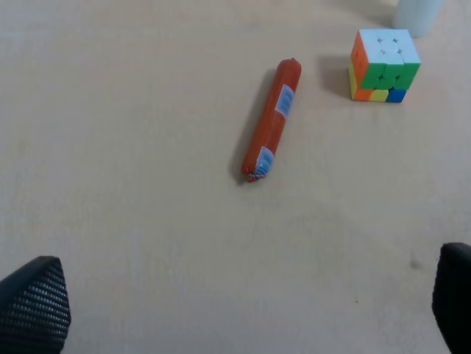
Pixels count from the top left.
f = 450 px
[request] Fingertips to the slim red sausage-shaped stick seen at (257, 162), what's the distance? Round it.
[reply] Roughly 30 cm
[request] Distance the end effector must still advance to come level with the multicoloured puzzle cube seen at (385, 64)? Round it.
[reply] Roughly 36 cm
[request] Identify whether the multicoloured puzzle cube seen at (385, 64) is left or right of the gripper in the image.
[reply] Right
